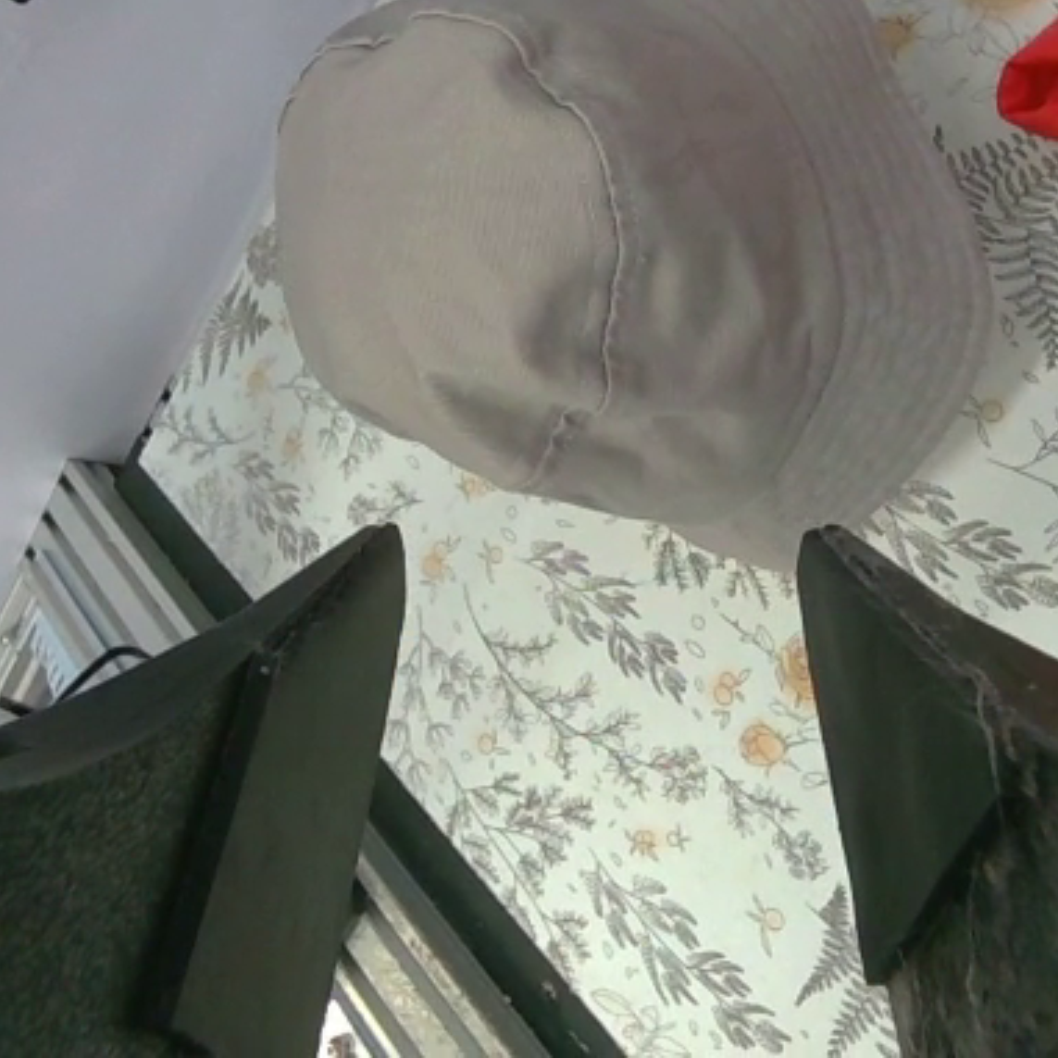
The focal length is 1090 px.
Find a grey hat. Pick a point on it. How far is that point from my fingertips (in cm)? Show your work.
Where the fingertips would meet: pixel (601, 540), depth: about 14.9 cm
Grey hat: pixel (626, 226), depth: about 26.5 cm
Ahead = object depth - fingertip depth = 26.5 - 14.9 = 11.6 cm
Right of the fingertips: about 0.5 cm
Down from the fingertips: about -6.2 cm
Distance = sqrt(ahead^2 + right^2 + down^2) = sqrt(11.6^2 + 0.5^2 + (-6.2)^2) = 13.2 cm
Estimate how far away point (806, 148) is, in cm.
30.6
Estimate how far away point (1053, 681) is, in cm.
9.1
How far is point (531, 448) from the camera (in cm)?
29.2
